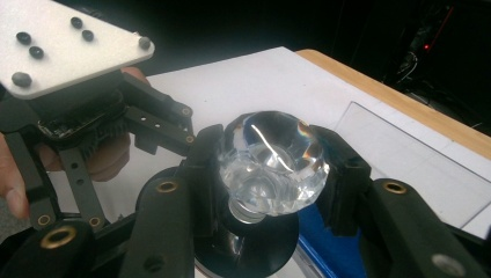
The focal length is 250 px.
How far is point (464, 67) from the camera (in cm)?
147.4
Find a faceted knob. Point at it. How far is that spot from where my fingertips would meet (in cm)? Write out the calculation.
Where the fingertips would meet: pixel (264, 153), depth: about 11.2 cm
Faceted knob: pixel (273, 166), depth: about 7.9 cm
Forward = object depth - fingertip depth = 7.9 - 11.2 = -3.3 cm
Right of the fingertips: about 0.0 cm
Down from the fingertips: about 0.2 cm
Straight-line distance = sqrt(forward^2 + right^2 + down^2) = sqrt((-3.3)^2 + 0.0^2 + 0.2^2) = 3.3 cm
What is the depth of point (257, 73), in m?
0.50
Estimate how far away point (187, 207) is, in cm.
6.3
